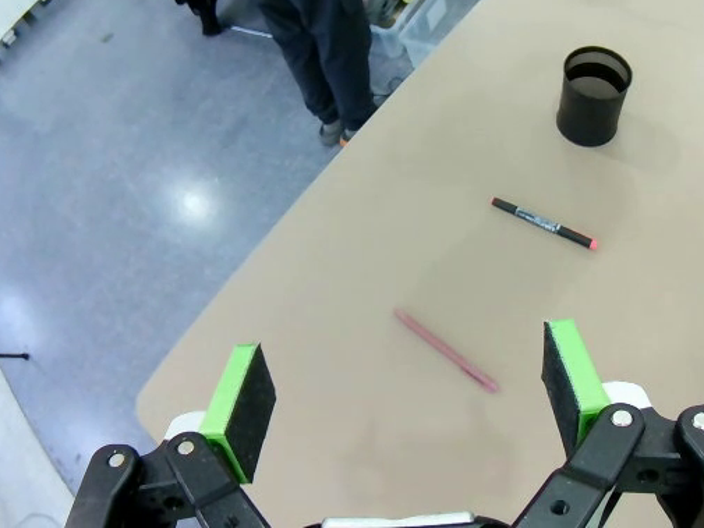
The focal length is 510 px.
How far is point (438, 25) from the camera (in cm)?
195.9
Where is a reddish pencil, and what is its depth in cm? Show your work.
Pixel: (446, 348)
Endpoints: (394, 311), (497, 391)
Size in the image = √((497 - 394)² + (391 - 311)²) = 130 px
Actual size ≈ 14.3 cm
Depth = focal length · actual size / size in the image = 510 · 14.3 / 130 = 56.1 cm
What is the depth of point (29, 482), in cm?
139.0
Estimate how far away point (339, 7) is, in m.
1.24
